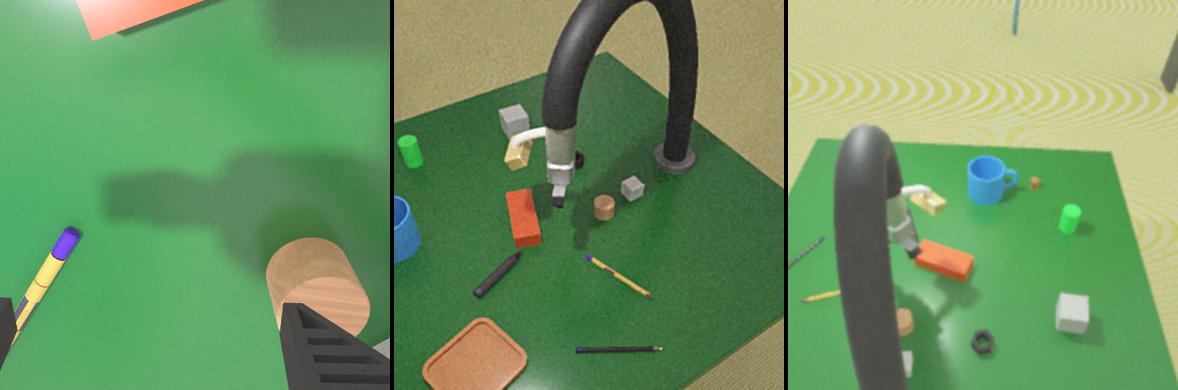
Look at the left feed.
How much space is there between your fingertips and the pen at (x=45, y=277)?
0.14 meters
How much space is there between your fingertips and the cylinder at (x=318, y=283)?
0.12 meters
